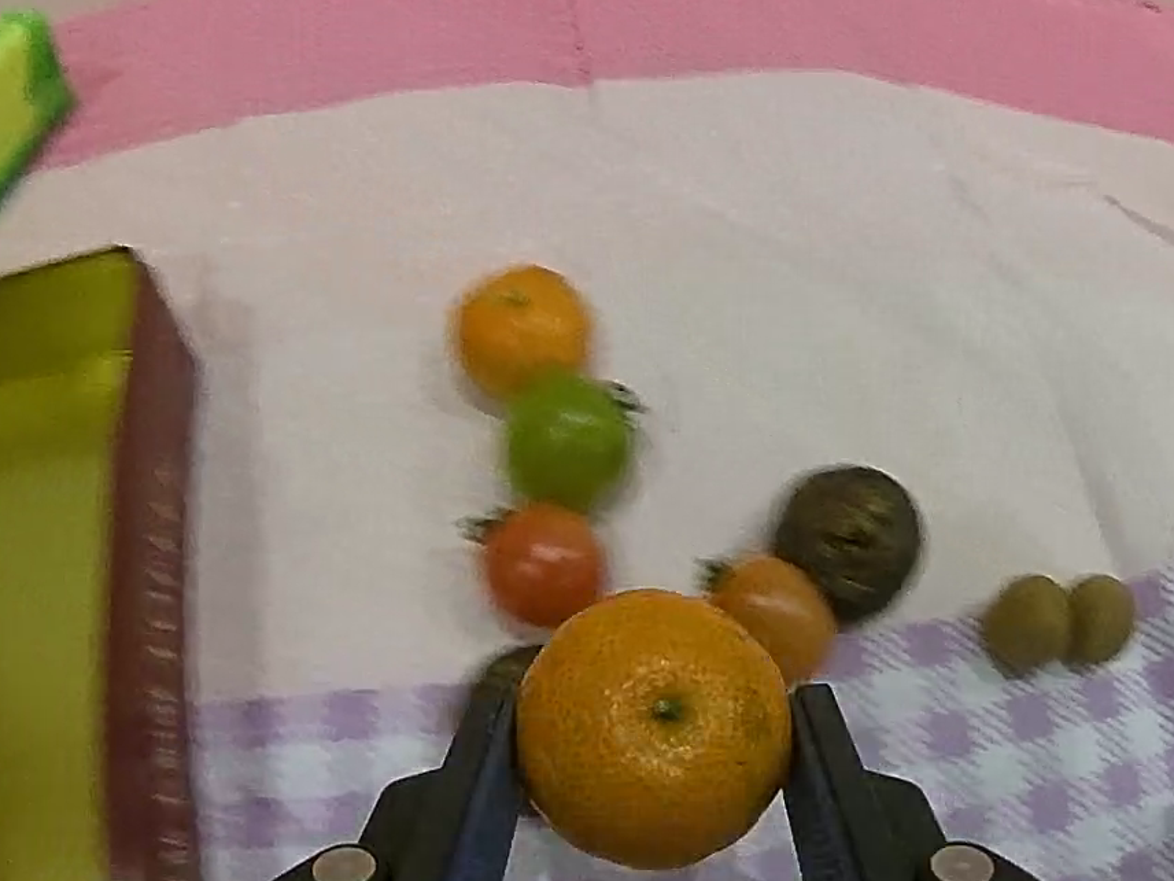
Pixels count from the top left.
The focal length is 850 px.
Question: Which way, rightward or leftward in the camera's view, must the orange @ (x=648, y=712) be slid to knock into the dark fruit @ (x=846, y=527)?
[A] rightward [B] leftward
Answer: A

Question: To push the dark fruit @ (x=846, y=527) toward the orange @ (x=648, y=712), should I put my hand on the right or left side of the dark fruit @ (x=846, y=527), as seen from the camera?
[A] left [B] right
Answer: B

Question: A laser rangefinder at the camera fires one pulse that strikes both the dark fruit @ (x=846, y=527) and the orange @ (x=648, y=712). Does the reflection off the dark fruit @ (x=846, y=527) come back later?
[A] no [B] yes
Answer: B

